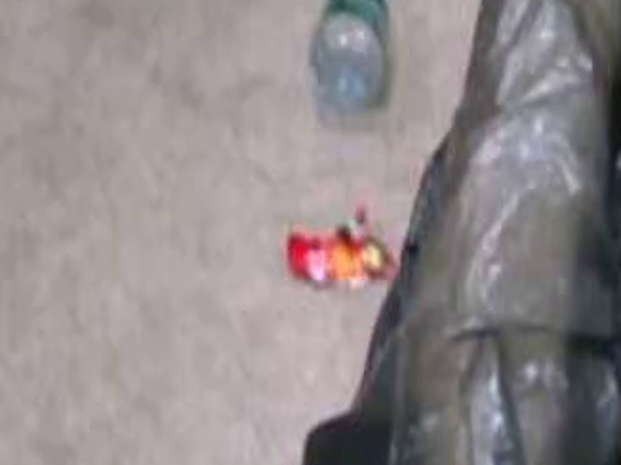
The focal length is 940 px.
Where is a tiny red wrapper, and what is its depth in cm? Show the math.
Pixel: (341, 250)
Edge pixels: (287, 264), (383, 241)
Span in the image = √((383 - 287)² + (264 - 241)²) = 99 px
True span ≈ 7.7 cm
Depth = focal length × true span / span in the image = 940 × 7.7 / 99 = 73.1 cm
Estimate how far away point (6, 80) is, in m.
0.835
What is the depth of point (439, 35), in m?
0.924
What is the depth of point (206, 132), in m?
0.817
